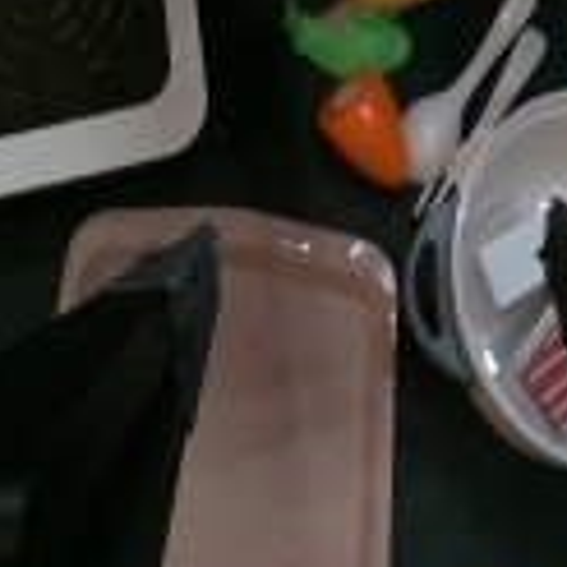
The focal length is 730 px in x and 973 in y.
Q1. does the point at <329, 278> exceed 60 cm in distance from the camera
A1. No.

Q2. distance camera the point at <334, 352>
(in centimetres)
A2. About 32.6 cm.

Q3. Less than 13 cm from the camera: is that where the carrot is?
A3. No.

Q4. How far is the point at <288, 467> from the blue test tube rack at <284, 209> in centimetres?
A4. Not in the image.

